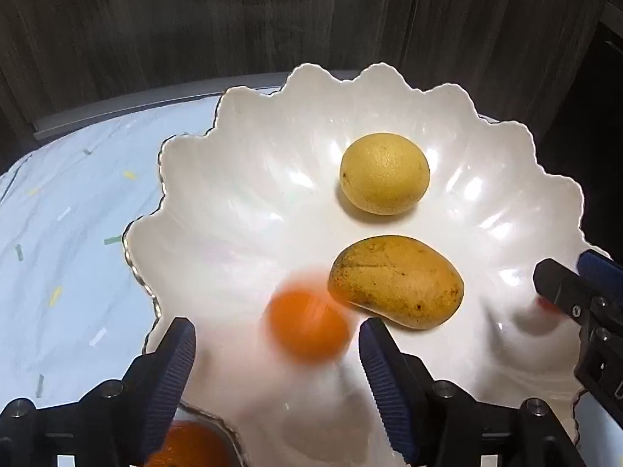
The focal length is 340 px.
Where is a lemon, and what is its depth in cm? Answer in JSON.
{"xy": [384, 173], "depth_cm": 19.1}
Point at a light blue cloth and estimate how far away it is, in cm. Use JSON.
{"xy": [24, 260], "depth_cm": 21.0}
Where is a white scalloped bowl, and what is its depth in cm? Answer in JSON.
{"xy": [225, 216], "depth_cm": 20.8}
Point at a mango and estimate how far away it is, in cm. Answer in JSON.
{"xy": [396, 289], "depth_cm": 16.6}
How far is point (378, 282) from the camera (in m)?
0.171
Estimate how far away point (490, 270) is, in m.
0.204
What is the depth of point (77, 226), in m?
0.230
